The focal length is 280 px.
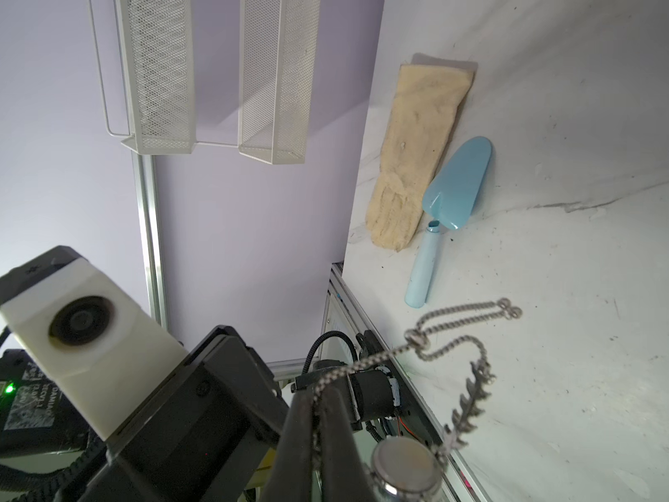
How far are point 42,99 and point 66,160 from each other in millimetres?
86

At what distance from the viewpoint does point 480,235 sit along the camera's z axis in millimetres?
301

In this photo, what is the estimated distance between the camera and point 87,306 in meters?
0.107

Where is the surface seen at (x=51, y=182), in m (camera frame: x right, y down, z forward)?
(-0.479, -0.108, 0.438)

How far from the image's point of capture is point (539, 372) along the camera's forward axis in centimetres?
25.1

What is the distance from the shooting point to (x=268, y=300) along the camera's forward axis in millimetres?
695

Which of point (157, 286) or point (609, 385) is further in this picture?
point (157, 286)

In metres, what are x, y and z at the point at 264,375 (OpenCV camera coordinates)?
(-0.039, 0.064, 0.155)

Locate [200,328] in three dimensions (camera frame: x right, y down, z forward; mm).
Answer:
(-328, 175, 667)

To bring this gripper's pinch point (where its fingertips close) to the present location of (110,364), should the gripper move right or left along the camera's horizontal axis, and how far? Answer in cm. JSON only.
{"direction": "left", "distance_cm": 8.8}

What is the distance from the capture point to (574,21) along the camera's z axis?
0.222 m

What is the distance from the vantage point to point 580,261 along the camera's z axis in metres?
0.222

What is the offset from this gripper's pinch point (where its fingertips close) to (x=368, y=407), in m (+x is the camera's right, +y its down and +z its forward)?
(0.053, 0.157, 0.311)

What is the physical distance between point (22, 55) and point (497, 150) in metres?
0.635

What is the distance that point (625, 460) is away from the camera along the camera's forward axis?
202mm

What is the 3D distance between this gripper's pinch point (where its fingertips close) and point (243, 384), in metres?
0.050

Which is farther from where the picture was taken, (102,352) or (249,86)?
(249,86)

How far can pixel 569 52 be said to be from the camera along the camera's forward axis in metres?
0.225

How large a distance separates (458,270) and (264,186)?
0.398 m

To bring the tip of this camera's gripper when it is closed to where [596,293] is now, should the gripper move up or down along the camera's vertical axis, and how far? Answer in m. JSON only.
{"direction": "up", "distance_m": 0.021}

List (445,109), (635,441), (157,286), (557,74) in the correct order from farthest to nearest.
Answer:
1. (157,286)
2. (445,109)
3. (557,74)
4. (635,441)

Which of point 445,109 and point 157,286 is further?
point 157,286

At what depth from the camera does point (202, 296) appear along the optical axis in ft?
2.066

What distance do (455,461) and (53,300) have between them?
1.308 feet

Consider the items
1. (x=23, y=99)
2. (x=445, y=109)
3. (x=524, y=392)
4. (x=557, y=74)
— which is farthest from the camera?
(x=23, y=99)

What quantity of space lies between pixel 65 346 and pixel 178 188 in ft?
1.570

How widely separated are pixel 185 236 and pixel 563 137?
0.588 m
